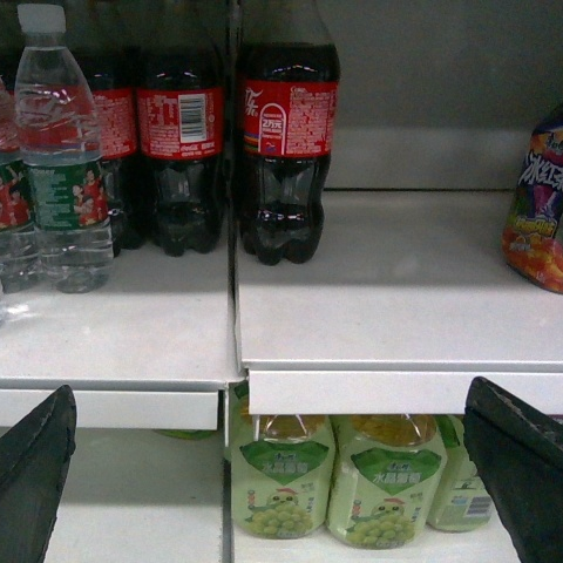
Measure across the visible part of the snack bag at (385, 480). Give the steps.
True size: about 9.0 cm
Endpoints: (334, 475), (436, 486)
Apparent size = sqrt((436 - 334)^2 + (486 - 475)^2) = 103 px
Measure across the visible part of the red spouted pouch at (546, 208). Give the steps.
True size: about 14.5 cm
Endpoints: (546, 117), (546, 289)
Apparent size = 289 - 117 = 172 px
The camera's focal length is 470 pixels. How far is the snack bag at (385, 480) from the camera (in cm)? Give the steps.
Distance = focal length * true size / apparent size = 470 * 9.0 / 103 = 41.1 cm
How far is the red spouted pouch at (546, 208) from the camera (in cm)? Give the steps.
Distance = focal length * true size / apparent size = 470 * 14.5 / 172 = 39.6 cm
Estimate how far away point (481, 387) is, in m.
0.092
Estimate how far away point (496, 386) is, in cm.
9.1
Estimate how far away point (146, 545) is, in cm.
48.1
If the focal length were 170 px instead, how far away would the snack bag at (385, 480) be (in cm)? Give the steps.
Distance = focal length * true size / apparent size = 170 * 9.0 / 103 = 14.9 cm
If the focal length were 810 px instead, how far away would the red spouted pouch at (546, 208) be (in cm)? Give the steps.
Distance = focal length * true size / apparent size = 810 * 14.5 / 172 = 68.3 cm
